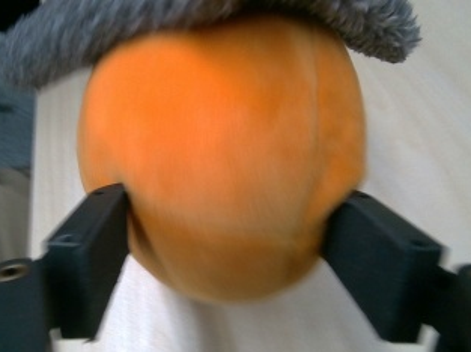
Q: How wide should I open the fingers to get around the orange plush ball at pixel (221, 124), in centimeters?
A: Approximately 8.4cm.
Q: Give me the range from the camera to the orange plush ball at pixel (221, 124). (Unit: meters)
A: Maybe 0.078m.
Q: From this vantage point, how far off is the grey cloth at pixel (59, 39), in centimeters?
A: About 10.7cm from the camera.
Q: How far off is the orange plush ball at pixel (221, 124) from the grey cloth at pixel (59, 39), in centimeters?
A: I get 6.7cm.
